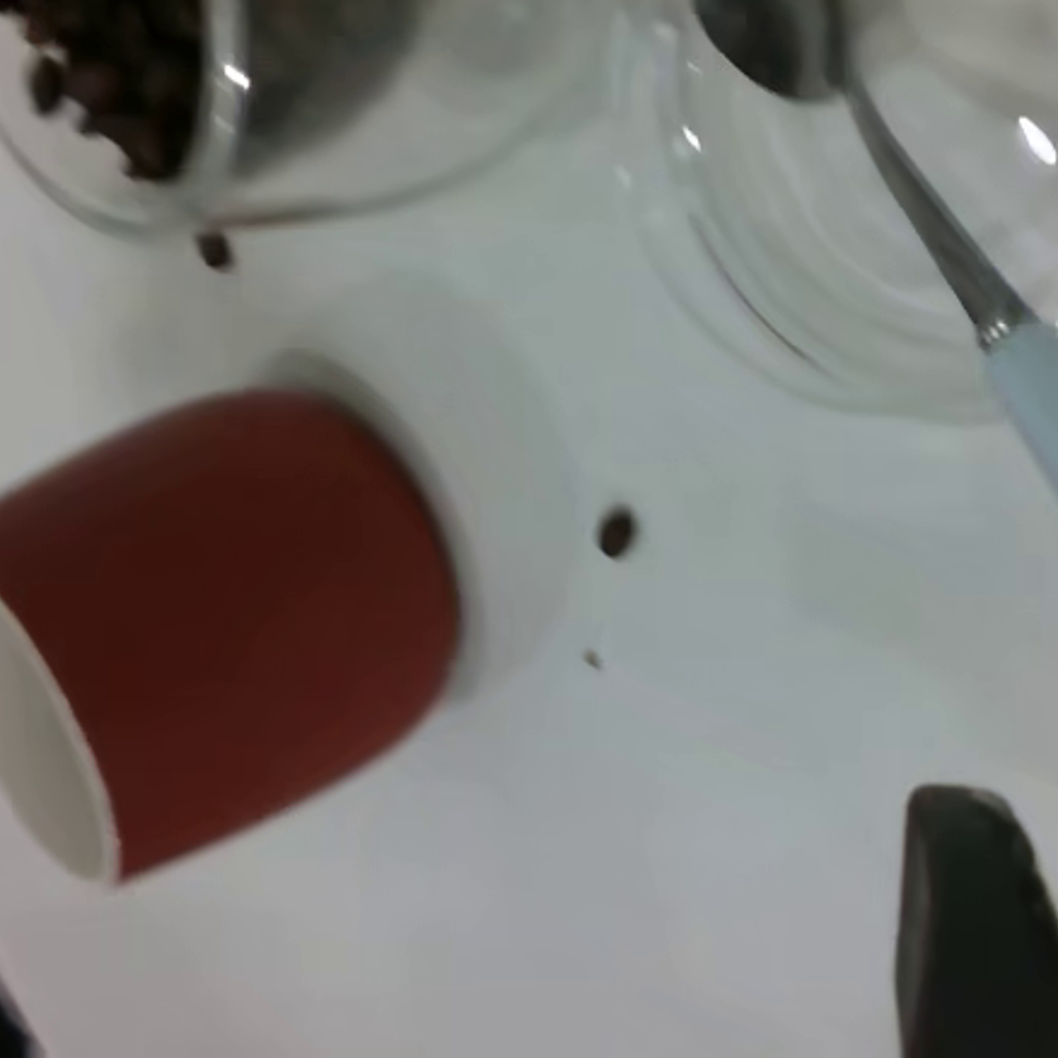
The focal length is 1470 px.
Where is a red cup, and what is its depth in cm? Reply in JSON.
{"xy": [192, 624], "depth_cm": 27.8}
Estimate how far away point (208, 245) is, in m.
0.351
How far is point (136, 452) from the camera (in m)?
0.298
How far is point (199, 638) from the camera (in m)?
0.278
